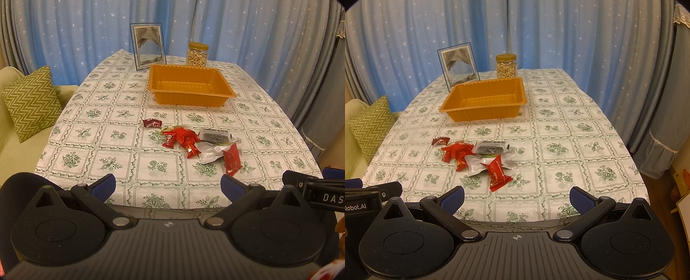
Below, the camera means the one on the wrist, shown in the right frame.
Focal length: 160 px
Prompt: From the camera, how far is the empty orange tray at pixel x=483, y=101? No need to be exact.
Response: 60 cm

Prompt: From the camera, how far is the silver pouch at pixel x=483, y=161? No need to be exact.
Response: 35 cm

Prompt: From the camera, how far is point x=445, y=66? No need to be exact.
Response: 62 cm

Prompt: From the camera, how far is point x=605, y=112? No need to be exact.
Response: 123 cm

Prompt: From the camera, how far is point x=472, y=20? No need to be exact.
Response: 73 cm

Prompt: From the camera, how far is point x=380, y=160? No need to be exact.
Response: 39 cm

